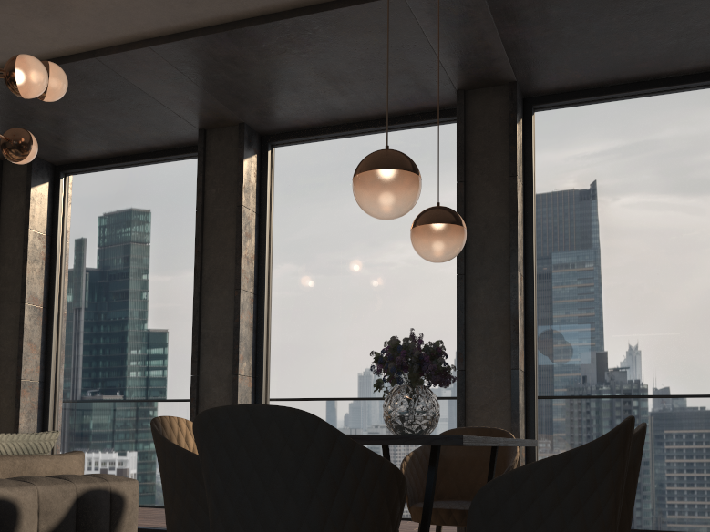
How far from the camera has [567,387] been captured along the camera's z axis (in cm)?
499

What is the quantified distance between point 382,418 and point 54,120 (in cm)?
315

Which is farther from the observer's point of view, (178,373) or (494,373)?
(178,373)

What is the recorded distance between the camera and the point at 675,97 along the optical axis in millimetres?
5154

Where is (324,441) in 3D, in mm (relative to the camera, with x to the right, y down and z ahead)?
(-73, 416, 1880)

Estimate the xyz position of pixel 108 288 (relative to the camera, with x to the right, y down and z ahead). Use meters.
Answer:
(-1.96, 0.18, 6.39)

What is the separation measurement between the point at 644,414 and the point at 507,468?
163 cm

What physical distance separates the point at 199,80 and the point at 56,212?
218 centimetres

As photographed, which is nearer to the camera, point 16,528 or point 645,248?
point 16,528

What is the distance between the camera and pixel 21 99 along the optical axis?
5.53 m

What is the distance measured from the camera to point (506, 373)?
4.88 meters

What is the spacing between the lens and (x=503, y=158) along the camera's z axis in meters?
5.18

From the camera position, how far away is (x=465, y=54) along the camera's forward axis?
193 inches

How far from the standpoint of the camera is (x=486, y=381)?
193 inches

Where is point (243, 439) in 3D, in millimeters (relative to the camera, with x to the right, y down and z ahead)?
(-272, 424, 1932)

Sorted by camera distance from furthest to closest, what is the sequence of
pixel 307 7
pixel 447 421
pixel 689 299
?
pixel 447 421
pixel 689 299
pixel 307 7

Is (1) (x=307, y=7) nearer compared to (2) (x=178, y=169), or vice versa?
(1) (x=307, y=7)

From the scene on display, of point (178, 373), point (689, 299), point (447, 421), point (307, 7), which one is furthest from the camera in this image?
point (178, 373)

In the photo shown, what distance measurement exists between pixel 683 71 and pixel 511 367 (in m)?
2.07

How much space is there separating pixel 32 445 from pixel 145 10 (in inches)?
97.2

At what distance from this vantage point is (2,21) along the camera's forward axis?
15.2 feet

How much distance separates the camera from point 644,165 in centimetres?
513

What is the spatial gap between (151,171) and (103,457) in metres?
2.28
